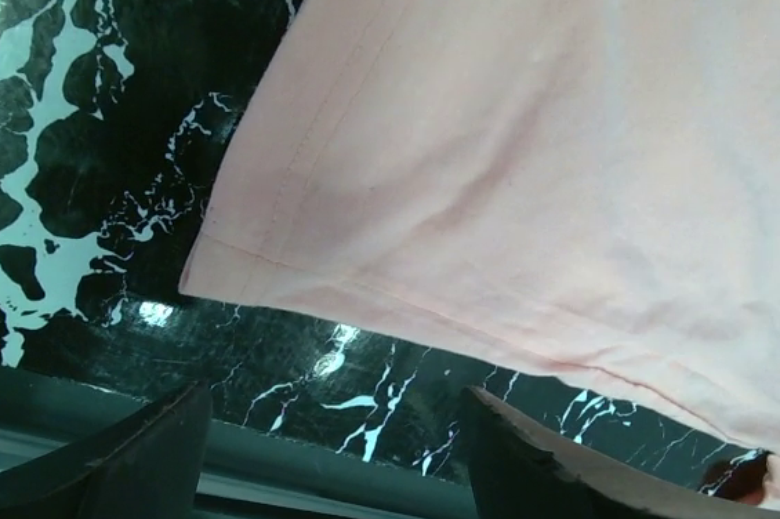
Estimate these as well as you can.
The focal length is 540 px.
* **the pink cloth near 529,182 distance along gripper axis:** 0.074 meters
